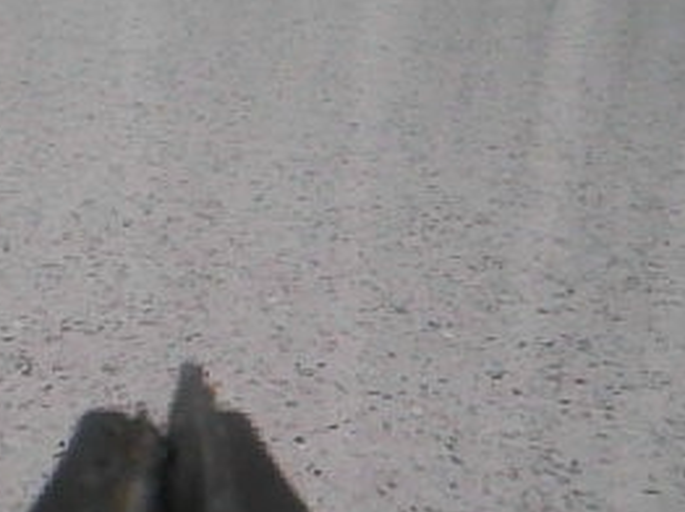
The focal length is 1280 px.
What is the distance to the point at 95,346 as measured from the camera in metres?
0.300

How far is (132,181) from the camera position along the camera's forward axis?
393 mm

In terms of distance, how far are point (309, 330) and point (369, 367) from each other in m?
0.020

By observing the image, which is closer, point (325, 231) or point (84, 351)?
point (84, 351)

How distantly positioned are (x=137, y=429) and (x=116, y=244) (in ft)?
0.789

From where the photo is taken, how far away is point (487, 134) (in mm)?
462

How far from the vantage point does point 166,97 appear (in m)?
0.468

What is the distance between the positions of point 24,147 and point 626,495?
226 millimetres

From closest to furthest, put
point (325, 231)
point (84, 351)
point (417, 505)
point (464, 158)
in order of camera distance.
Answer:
point (417, 505) < point (84, 351) < point (325, 231) < point (464, 158)

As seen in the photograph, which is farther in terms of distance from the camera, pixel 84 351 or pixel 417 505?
pixel 84 351

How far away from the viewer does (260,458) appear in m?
0.109

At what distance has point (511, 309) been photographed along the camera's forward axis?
340 millimetres

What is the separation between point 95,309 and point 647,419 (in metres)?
0.131

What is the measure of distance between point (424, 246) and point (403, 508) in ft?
0.404

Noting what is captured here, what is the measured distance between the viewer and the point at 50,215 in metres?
0.363

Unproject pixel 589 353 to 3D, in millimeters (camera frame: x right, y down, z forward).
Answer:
(59, 24, 324)

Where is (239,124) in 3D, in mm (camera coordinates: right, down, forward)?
(-36, -46, 449)

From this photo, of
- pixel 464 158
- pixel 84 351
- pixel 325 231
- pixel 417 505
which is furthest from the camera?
pixel 464 158

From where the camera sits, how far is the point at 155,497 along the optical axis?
109mm

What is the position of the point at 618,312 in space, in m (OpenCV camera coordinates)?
(0.070, 0.014, 0.346)

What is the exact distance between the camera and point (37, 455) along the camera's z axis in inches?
10.14

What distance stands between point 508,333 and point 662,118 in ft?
0.656
